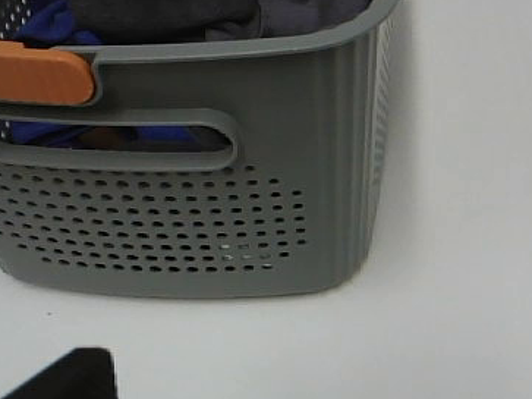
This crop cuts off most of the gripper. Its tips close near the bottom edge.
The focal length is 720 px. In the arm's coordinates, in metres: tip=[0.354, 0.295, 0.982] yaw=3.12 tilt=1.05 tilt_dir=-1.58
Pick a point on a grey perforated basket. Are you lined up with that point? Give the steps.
Grey perforated basket: pixel (176, 201)
Spot straight below the gripper: below the image
Error right in the image ≈ -0.089 m
Error up in the image ≈ 0.174 m
Image right, in the arm's axes = (cos(yaw), sin(yaw)) = (cos(3.12), sin(3.12)) = (-1.000, 0.022)
Image up, in the arm's axes = (-sin(yaw), cos(yaw)) = (-0.022, -1.000)
Move = error right · image right + error up · image up = -0.089 · (-1.000, 0.022) + 0.174 · (-0.022, -1.000) = (0.085, -0.176) m
Goal = tip + move = (0.354, 0.295) + (0.085, -0.176) = (0.439, 0.119) m
Distance to move = √(0.085² + (-0.176)²) = 0.195 m
Lined up (within 0.02 m)? 0.195 ≥ 0.02, so no
